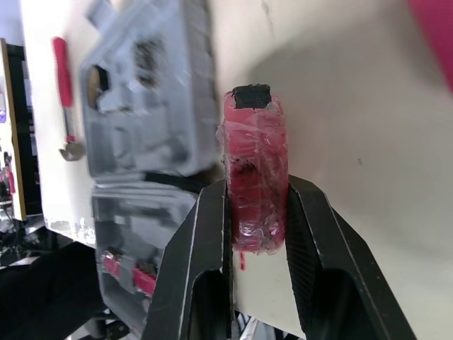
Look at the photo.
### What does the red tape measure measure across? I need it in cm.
1.8

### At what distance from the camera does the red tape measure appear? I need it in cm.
7.7

